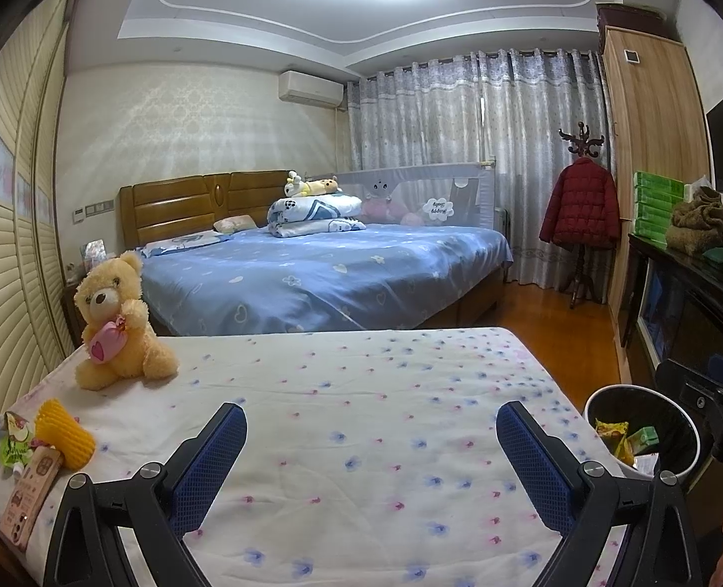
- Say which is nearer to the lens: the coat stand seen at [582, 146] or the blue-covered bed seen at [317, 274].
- The blue-covered bed
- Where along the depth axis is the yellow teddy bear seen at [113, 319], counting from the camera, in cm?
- 37.2 cm
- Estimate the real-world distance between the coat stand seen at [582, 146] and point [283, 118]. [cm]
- 267.5 cm
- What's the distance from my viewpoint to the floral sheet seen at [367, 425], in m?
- 0.312 m
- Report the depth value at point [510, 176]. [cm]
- 230.2 cm
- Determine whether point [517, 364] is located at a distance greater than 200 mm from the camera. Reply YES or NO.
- YES
